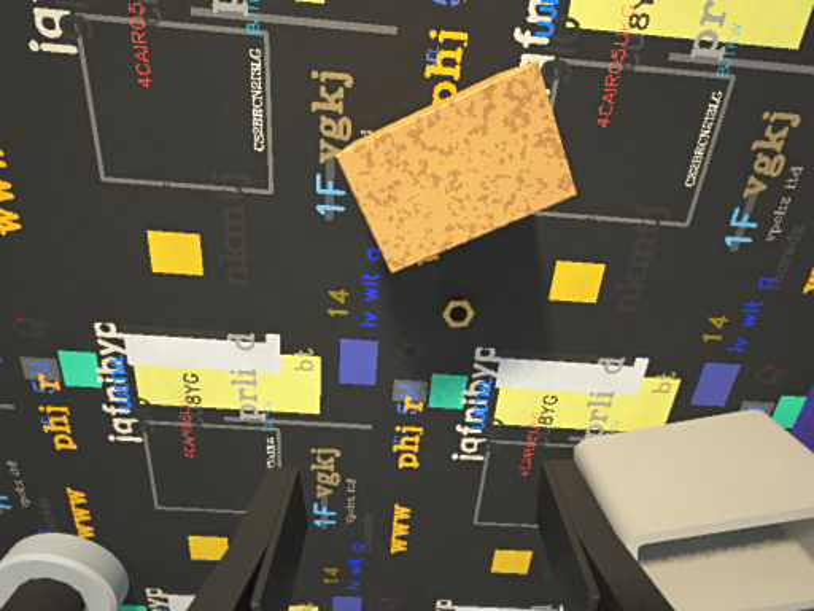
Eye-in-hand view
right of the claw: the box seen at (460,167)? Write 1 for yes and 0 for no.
1

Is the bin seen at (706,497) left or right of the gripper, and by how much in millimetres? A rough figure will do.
right by 161 millimeters

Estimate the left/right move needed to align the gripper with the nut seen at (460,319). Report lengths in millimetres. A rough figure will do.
right by 27 millimeters

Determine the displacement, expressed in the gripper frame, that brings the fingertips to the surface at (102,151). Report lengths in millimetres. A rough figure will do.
left by 162 millimeters, then up by 79 millimeters, then forward by 152 millimeters

